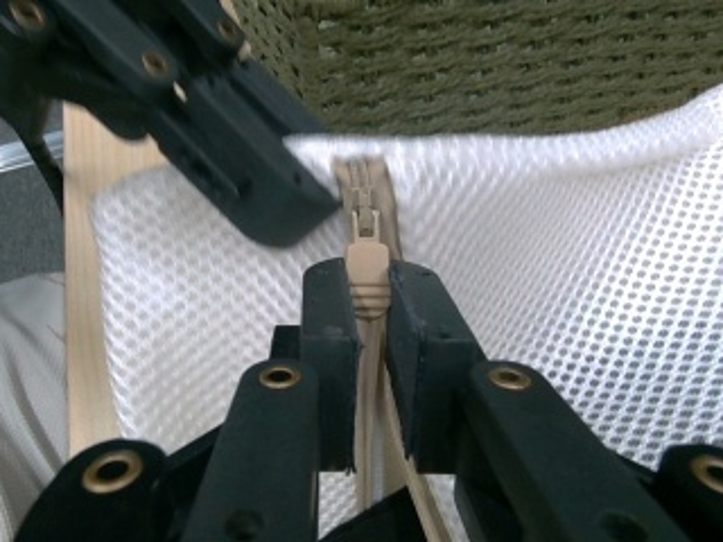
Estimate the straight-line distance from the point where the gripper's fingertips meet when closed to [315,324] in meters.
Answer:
0.035

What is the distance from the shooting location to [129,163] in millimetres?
290

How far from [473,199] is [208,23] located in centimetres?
8.0

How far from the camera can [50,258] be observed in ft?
3.326

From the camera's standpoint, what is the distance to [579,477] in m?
0.053

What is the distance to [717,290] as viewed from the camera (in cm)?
16.4

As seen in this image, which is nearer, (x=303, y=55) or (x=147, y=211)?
(x=147, y=211)

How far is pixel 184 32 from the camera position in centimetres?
11.6

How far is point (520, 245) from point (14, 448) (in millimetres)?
304

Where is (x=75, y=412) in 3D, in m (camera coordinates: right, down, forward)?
(-0.129, 0.064, 0.211)

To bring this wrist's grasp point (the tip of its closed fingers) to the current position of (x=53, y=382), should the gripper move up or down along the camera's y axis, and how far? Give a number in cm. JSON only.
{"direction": "down", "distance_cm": 6.2}

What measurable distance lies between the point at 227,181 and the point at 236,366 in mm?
52

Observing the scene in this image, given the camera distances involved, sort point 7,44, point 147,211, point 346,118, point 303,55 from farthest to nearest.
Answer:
point 346,118 → point 303,55 → point 147,211 → point 7,44

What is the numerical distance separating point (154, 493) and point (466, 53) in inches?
8.50

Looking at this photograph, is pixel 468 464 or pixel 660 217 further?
pixel 660 217

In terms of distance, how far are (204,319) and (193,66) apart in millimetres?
64

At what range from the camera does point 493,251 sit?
142 mm

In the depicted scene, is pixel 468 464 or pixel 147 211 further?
pixel 147 211

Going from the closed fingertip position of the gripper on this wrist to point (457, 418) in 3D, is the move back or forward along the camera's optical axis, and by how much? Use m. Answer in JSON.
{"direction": "back", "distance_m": 0.035}

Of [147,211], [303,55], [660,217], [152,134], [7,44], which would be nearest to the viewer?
[7,44]

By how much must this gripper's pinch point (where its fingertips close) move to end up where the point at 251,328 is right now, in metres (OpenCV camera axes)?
(-0.029, 0.007, 0.015)

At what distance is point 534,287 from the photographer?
0.153 metres

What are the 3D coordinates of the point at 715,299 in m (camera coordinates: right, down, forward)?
(0.112, 0.009, 0.164)

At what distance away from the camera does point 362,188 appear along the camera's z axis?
0.107 metres

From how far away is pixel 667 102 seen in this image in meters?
0.304

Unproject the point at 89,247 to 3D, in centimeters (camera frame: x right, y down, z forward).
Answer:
(-15.0, -1.3, 25.8)

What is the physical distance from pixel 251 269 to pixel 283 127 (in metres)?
0.039
